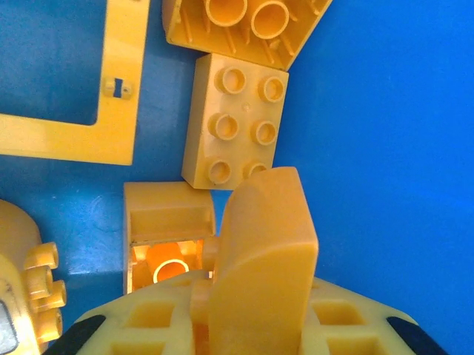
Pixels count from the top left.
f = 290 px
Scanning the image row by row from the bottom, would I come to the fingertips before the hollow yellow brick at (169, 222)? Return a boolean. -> True.
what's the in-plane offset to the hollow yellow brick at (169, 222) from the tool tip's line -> Left: 0.028 meters, up: 0.011 meters.
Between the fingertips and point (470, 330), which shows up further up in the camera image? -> The fingertips.
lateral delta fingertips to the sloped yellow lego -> Right: 0.003 meters.
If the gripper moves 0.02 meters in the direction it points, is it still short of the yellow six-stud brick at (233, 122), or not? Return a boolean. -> True
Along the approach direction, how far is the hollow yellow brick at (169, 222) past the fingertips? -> 0.020 meters.
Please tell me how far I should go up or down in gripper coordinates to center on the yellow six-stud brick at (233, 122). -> Up: 0.044 meters.
